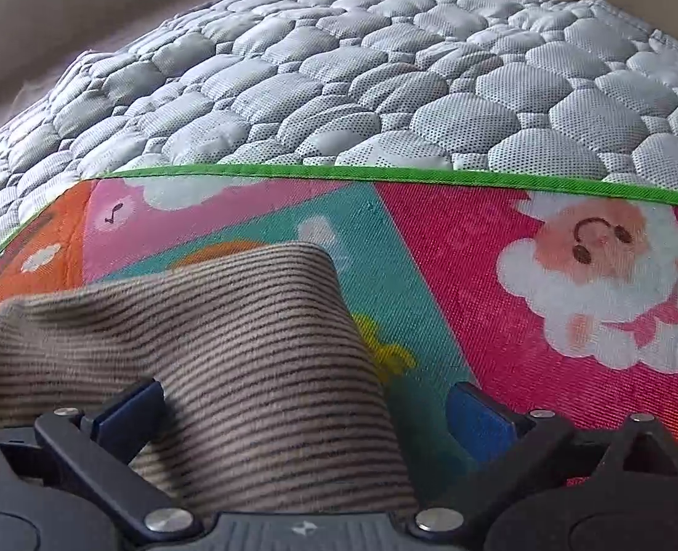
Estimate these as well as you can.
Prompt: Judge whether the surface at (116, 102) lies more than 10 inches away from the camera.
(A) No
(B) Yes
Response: (B)

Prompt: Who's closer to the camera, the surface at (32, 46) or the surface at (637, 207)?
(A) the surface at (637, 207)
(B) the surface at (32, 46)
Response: (A)

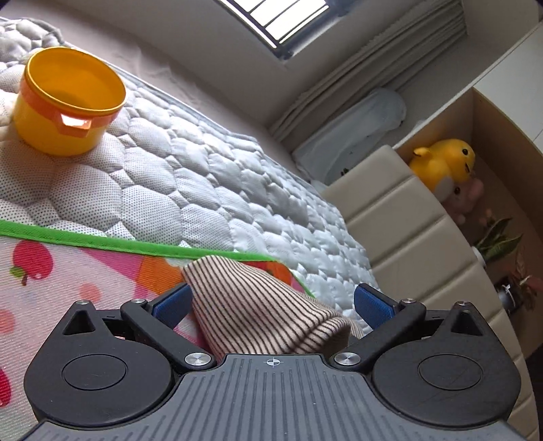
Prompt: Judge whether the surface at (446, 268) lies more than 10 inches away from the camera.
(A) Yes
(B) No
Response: (A)

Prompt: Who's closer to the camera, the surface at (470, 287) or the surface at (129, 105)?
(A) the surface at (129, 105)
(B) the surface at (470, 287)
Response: (A)

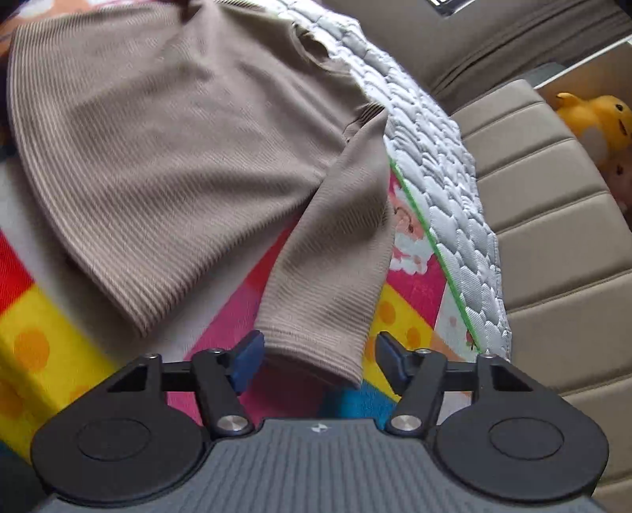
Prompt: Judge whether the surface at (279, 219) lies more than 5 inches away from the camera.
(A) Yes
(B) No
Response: (A)

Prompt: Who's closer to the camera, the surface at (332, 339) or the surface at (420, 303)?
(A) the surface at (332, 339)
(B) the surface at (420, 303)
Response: (A)

